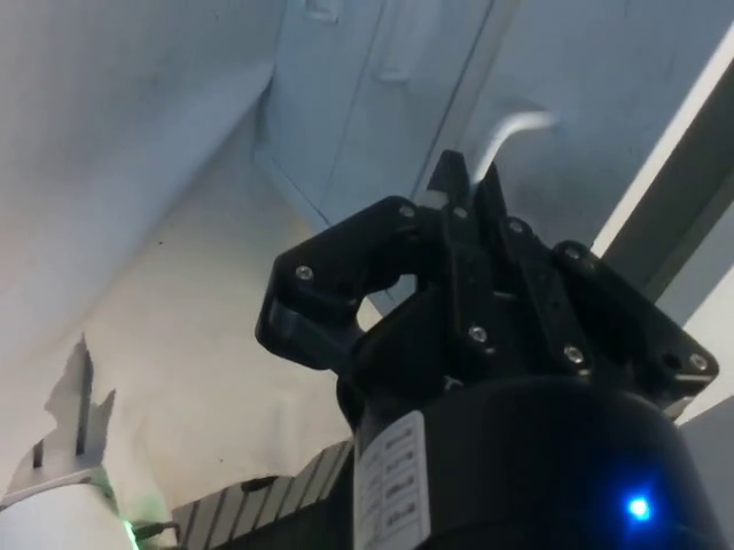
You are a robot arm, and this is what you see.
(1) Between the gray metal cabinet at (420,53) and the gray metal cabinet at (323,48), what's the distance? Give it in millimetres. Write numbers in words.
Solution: ninety-five millimetres
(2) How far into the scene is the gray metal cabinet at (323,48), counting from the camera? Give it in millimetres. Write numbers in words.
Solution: four hundred fifty-eight millimetres
